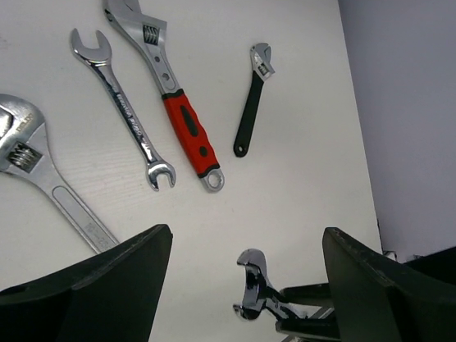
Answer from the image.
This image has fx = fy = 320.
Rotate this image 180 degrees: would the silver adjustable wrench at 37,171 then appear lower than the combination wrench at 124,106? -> no
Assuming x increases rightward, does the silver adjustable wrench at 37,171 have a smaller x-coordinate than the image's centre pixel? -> yes
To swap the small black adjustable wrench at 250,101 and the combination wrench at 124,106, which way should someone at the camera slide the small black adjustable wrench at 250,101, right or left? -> left
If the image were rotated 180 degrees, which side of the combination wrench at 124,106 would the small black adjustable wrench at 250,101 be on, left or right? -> left
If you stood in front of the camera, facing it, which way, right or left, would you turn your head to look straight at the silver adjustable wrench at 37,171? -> right
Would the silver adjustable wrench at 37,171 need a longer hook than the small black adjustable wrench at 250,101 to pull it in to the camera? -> no
